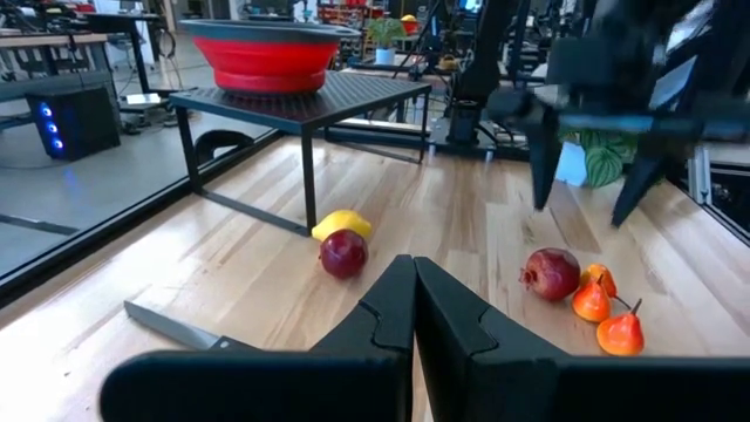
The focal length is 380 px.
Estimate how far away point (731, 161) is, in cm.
70.8
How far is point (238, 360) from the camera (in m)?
0.035
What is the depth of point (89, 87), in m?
3.004
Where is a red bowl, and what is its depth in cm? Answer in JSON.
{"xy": [266, 56], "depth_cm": 42.1}
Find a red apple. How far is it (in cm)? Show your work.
Location: (345, 245)
Endpoints: (327, 271), (361, 237)
Span in the image = sqrt((361 - 327)**2 + (271 - 237)**2) = 48 px
Real span ~ 4.7 cm
Distance from the camera = focal length * real span / span in the image = 380 * 4.7 / 48 = 37.2 cm
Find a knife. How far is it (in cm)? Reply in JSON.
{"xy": [176, 329], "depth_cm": 30.5}
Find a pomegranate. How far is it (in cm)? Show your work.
Location: (551, 274)
Endpoints: (540, 296), (565, 251)
Span in the image = sqrt((565 - 540)**2 + (296 - 251)**2) = 51 px
Real span ~ 5.0 cm
Distance from the camera = focal length * real span / span in the image = 380 * 5.0 / 51 = 37.3 cm
